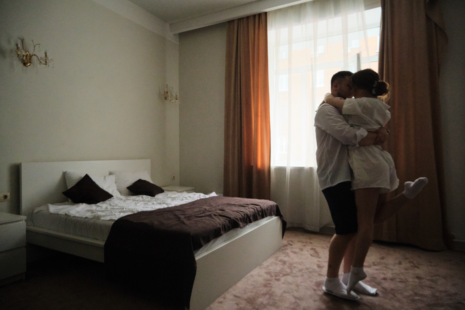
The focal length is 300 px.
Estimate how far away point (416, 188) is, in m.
2.035
